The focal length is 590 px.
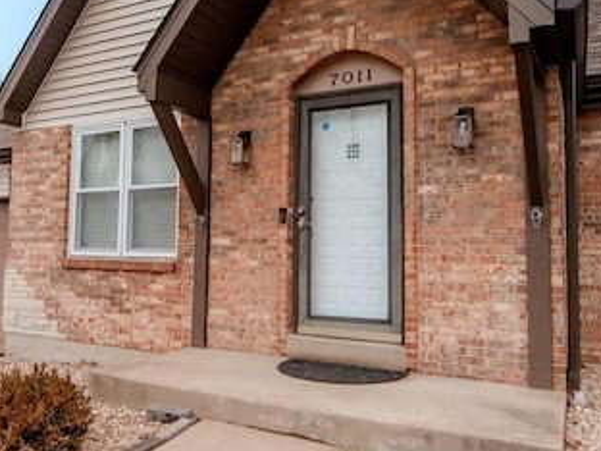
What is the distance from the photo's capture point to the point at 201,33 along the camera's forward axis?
5559 millimetres

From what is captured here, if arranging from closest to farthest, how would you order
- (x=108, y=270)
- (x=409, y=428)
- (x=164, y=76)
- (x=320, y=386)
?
(x=409, y=428), (x=320, y=386), (x=164, y=76), (x=108, y=270)

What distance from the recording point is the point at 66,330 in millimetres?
7279

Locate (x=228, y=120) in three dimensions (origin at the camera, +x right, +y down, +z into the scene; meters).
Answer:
(-0.74, -1.10, 6.07)

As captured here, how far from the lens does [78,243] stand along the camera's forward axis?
734 cm

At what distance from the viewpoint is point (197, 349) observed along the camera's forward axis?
237 inches

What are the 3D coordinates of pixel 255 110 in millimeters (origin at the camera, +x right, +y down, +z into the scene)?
(-452, -1170, 5884)

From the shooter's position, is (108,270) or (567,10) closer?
(567,10)

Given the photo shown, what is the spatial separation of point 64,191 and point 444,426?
557cm

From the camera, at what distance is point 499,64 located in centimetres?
463

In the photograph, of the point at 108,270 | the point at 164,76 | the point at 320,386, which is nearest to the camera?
the point at 320,386

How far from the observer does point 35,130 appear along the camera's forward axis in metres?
7.65

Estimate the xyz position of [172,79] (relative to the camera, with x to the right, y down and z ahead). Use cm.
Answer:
(-123, -142, 566)

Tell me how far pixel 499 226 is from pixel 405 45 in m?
1.79

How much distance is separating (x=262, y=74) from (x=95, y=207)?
2.85m

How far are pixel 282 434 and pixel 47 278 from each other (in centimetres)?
453

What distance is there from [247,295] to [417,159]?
2.15 metres

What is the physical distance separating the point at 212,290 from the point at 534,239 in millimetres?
3196

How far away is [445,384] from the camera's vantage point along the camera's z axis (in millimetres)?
4574

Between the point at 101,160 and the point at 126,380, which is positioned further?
the point at 101,160

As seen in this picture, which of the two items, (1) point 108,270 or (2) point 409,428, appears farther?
(1) point 108,270

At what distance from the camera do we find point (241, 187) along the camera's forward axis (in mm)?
5946

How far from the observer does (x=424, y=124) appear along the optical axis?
4957mm
